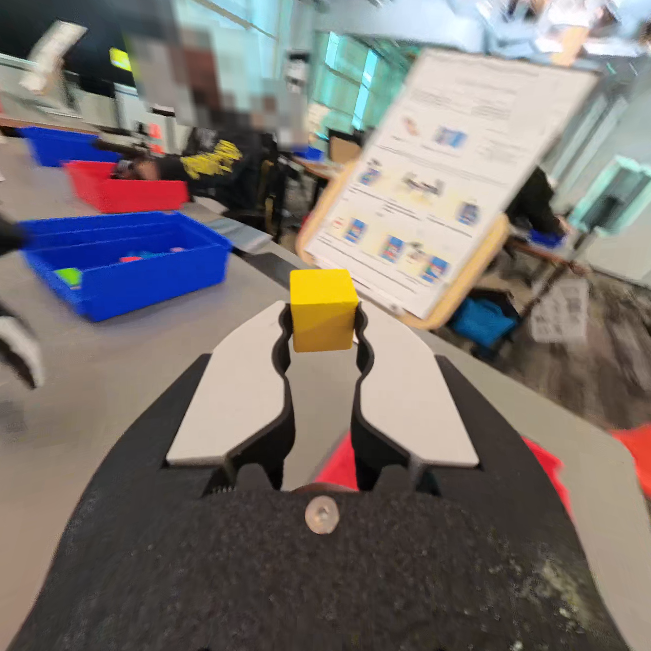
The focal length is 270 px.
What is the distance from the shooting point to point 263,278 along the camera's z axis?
715mm

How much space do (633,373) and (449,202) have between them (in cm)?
291.5

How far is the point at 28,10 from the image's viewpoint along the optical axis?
2239mm

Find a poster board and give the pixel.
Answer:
(440, 183)

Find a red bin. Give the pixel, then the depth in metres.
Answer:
(126, 192), 0.877 metres

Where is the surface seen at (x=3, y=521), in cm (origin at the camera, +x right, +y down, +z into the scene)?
(-29.3, 17.9, 24.9)

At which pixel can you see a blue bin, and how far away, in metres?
(133, 264), 0.452 metres

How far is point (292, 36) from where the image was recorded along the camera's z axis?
4.903m

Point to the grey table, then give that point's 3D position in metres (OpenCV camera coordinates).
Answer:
[105, 387], at (-0.301, 0.085, 0.375)

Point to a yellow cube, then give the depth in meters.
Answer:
[322,310], 0.121 meters

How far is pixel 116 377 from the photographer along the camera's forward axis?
0.391m

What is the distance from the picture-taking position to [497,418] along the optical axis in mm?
72

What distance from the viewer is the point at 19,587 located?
0.727ft

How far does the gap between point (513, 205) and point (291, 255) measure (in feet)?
4.740

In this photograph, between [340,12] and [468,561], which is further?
[340,12]

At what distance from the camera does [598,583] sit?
1.044 feet

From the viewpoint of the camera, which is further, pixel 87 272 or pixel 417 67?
pixel 417 67

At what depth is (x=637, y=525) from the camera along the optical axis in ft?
1.271

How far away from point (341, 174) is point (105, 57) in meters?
3.772

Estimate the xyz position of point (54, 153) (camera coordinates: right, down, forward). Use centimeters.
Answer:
(-107.8, -68.3, 108.6)

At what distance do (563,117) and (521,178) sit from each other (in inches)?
3.97
